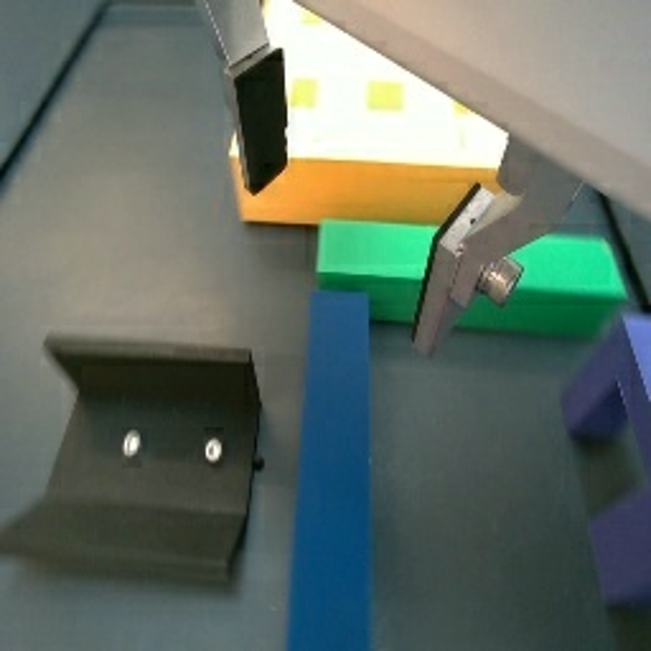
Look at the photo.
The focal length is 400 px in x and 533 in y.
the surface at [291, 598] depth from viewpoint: 18 cm
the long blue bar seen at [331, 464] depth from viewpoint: 20 cm
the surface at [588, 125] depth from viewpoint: 6 cm
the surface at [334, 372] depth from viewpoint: 23 cm
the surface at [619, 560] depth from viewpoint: 20 cm
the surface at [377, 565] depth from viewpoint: 22 cm
